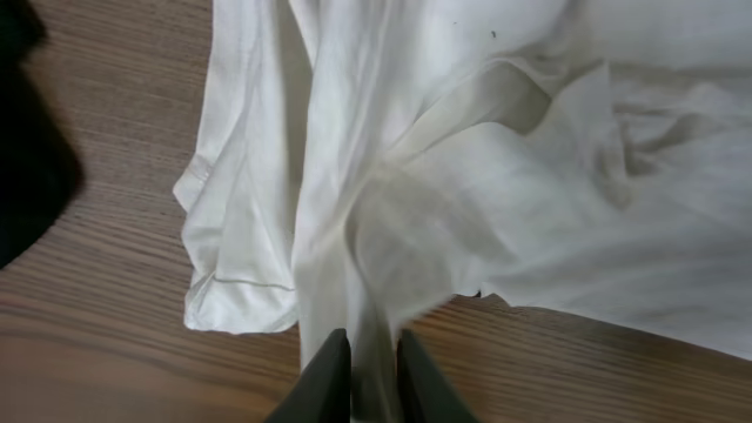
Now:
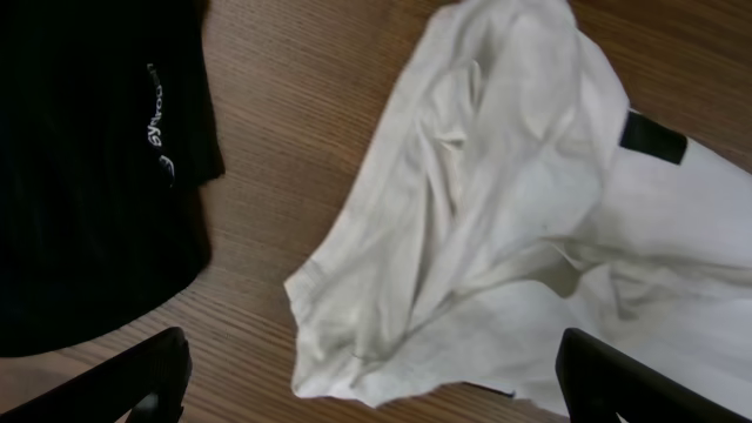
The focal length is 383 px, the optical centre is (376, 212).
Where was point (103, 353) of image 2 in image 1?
[2, 298]
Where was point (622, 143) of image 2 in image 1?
out of view
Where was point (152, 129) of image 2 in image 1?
out of view
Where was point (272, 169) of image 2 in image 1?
[118, 21]
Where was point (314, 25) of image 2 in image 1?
out of view
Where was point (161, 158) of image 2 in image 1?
out of view
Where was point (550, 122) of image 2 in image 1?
out of view
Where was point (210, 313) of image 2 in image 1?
[110, 240]
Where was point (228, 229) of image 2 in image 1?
[90, 126]
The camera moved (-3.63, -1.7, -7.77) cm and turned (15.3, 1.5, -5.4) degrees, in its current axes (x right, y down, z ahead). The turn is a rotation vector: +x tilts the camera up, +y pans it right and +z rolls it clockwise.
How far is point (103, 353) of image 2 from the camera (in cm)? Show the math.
Match in image 1: (2, 298)
Lens distortion: small
Corrected for the turn = (2, 298) rotated by (-15.3, -1.5, 5.4) degrees = (-66, 377)
Disparity in x = -66 - 103 = -169 px
Pixels from centre = -66 - 376 = -442 px
Depth = (focal length · move right - pixels from centre · move ahead) / disparity = (383 · (-3.63) - (-442) · (-7.77)) / (-169) = (-1390.29 - 3434.34) / (-169) = -4824.63 / (-169) = 28.5 cm
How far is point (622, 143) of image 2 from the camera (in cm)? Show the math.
Match in image 1: out of view, so can't triangulate
Estimated depth ≈ 22.6 cm
